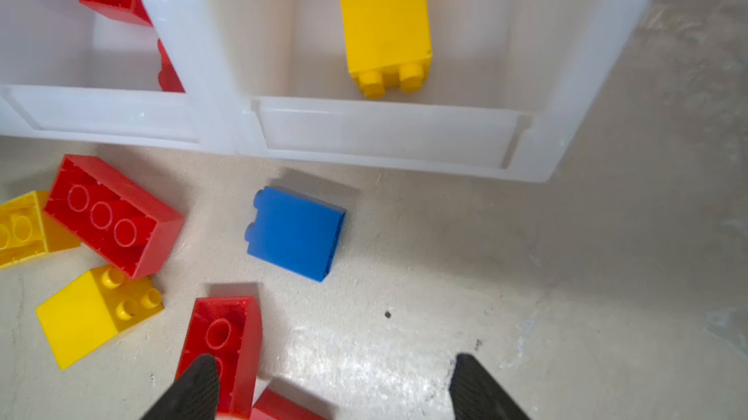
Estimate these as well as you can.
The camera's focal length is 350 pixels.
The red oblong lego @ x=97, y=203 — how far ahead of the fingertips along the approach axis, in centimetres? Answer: Close to 9.3 centimetres.
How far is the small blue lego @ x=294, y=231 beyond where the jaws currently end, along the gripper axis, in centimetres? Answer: 7.3 centimetres.
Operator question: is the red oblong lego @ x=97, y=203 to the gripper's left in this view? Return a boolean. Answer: True
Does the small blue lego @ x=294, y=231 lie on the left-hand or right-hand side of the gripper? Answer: Looks like left.
